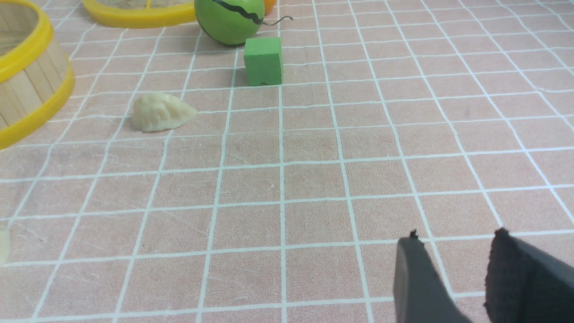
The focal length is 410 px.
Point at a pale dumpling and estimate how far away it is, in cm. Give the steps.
Location: (161, 112)
Edge pixels: (130, 115), (193, 108)
Size in pixels = √((193 - 130)² + (115 - 108)²) = 63 px
Real size ≈ 5.5 cm
Distance from the camera = focal length × real size / size in pixels = 410 × 5.5 / 63 = 35.8 cm
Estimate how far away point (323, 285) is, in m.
0.25
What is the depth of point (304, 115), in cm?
37.2
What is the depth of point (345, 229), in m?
0.28
